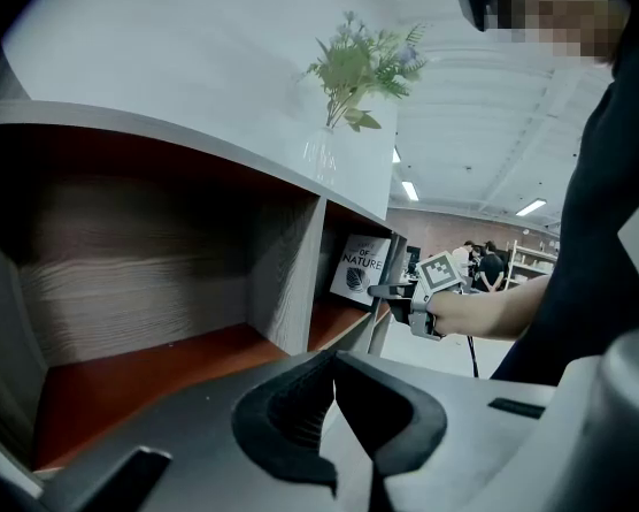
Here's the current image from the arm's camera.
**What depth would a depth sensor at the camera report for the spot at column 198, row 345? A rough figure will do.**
The depth of the spot at column 198, row 345 is 20cm.

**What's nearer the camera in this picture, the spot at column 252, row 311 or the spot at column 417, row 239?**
Comparing the spot at column 252, row 311 with the spot at column 417, row 239, the nearer to the camera is the spot at column 252, row 311.

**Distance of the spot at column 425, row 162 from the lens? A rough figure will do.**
The range from the camera to the spot at column 425, row 162 is 279cm.

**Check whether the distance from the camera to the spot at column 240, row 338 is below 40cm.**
yes

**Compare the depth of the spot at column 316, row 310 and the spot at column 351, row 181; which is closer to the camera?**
For the spot at column 316, row 310 versus the spot at column 351, row 181, closer to the camera is the spot at column 316, row 310.

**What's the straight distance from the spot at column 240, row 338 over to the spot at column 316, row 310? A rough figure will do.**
Going straight from the spot at column 240, row 338 to the spot at column 316, row 310 covers 19cm.

